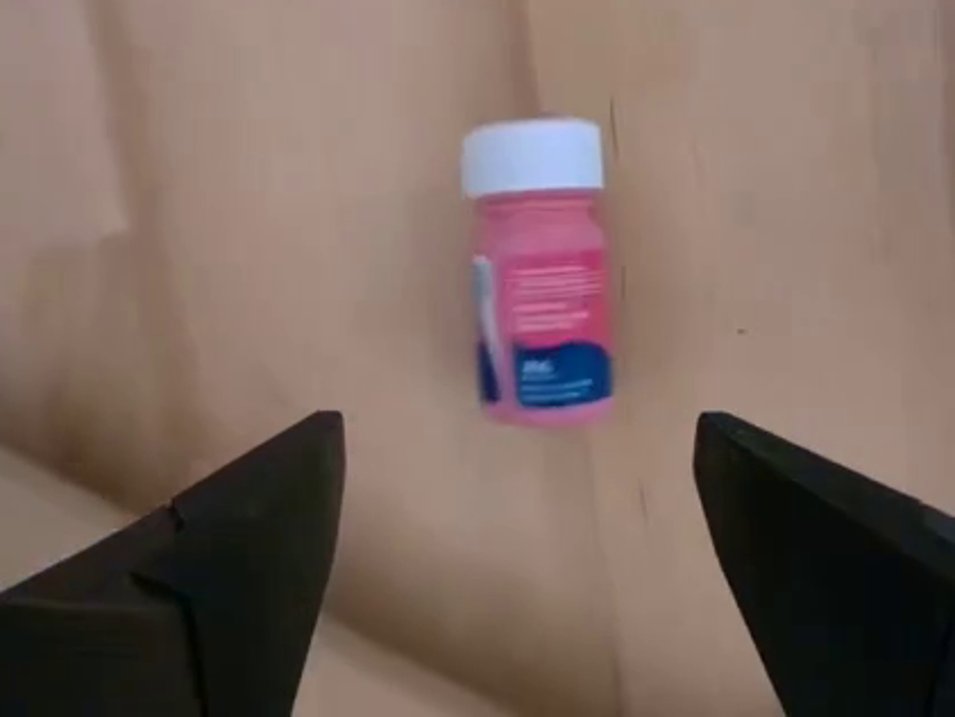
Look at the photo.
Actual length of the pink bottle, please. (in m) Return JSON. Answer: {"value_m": 0.08}
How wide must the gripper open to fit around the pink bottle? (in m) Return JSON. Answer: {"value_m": 0.03}
